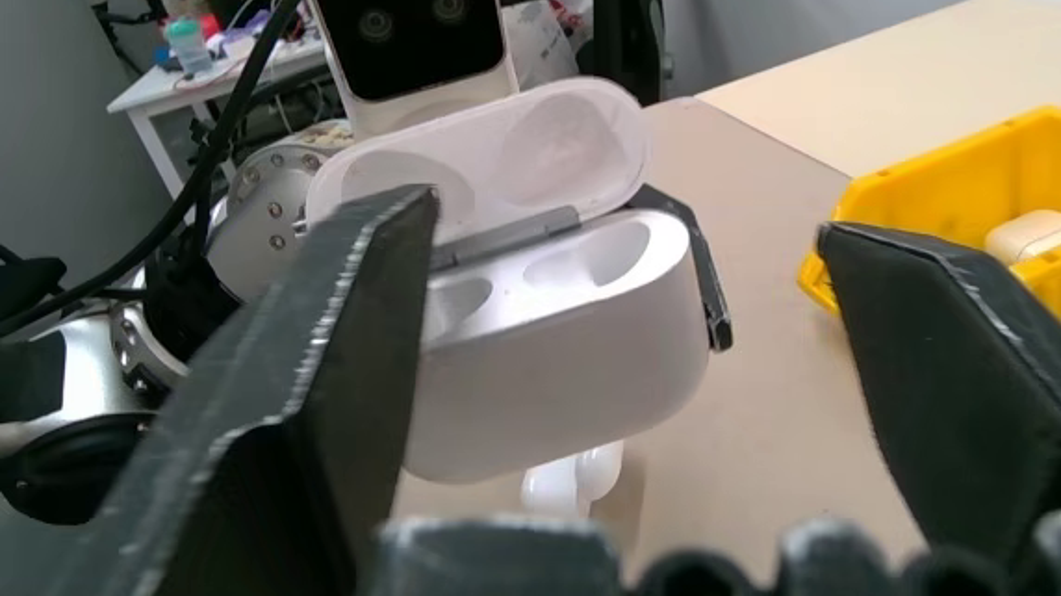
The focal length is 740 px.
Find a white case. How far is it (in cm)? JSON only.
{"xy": [566, 340], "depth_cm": 10.8}
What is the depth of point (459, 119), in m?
0.126
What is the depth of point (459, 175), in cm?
12.7
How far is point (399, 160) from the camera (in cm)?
12.6
